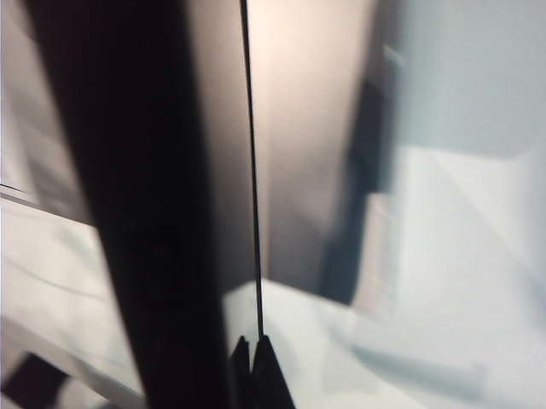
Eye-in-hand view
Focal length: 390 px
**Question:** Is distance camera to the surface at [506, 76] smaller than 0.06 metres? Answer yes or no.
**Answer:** No

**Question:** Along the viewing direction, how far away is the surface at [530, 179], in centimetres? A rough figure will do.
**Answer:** 13 centimetres

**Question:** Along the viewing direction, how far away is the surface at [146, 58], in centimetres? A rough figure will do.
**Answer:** 9 centimetres

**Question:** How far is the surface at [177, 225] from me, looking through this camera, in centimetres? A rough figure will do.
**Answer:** 10 centimetres

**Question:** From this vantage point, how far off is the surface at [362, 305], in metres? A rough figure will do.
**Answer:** 0.18 metres

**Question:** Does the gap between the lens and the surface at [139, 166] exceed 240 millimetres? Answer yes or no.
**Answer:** No

